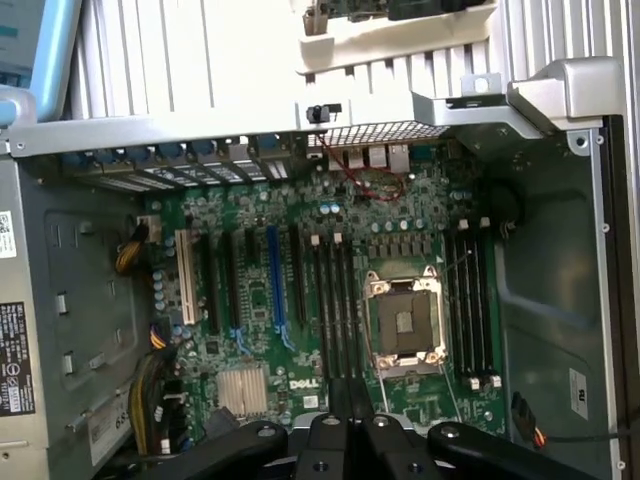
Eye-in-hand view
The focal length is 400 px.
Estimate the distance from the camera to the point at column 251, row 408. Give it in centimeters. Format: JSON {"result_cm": 36.9}
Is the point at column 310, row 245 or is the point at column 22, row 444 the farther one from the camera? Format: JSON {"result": "point at column 310, row 245"}
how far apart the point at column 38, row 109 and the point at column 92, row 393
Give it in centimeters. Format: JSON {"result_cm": 24.9}
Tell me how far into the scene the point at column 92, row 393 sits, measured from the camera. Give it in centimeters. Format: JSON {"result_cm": 27.2}
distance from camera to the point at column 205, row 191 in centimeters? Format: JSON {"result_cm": 37.0}
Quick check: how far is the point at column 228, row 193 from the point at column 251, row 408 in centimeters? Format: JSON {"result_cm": 20.4}
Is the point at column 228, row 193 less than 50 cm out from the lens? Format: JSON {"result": true}
